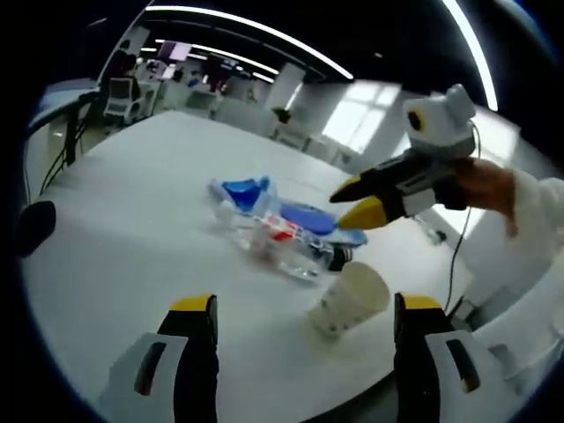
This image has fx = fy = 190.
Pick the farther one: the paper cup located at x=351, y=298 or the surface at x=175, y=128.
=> The surface at x=175, y=128
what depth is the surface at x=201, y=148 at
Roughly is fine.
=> 48 cm
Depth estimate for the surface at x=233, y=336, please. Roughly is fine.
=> 15 cm
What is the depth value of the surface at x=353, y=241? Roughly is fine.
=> 33 cm
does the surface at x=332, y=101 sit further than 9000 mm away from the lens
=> No
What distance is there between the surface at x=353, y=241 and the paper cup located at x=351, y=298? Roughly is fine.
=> 17 cm
